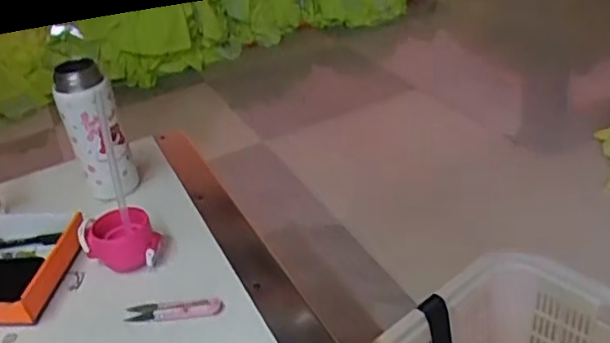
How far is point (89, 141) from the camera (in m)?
0.771
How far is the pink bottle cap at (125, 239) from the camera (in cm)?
70.5
